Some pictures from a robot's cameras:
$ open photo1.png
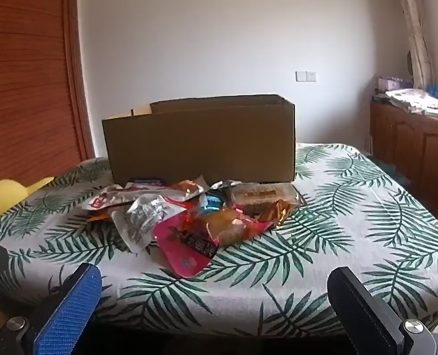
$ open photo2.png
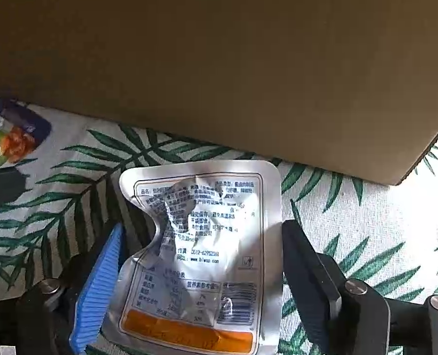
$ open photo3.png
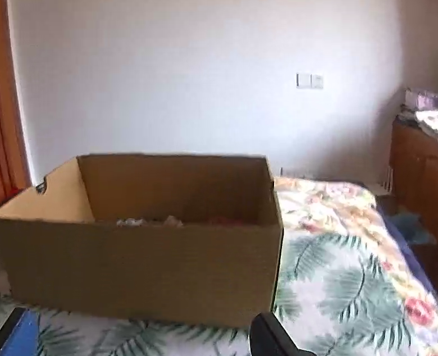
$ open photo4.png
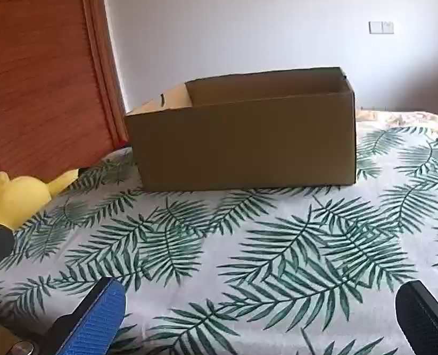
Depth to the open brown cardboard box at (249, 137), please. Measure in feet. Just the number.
1.3
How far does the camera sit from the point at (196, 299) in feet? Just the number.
0.9
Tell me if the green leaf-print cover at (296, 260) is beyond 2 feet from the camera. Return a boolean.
False
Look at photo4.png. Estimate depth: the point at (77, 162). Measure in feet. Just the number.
4.0
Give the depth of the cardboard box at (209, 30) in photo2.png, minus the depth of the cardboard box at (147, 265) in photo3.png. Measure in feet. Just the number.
-0.7
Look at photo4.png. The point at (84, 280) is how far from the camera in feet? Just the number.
1.0
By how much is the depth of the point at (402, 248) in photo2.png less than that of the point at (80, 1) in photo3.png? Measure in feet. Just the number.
5.8
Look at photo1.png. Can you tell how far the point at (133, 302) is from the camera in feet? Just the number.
0.7
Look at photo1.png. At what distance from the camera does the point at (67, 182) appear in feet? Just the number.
1.7
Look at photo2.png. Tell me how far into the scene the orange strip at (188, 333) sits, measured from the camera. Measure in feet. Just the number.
0.3
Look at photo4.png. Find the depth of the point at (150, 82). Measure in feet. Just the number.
7.8
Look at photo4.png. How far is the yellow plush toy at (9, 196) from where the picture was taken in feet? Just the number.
2.4
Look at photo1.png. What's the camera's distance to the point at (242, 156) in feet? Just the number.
1.3
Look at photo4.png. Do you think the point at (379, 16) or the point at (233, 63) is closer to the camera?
point at (379, 16)
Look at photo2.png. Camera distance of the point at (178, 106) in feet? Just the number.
0.4
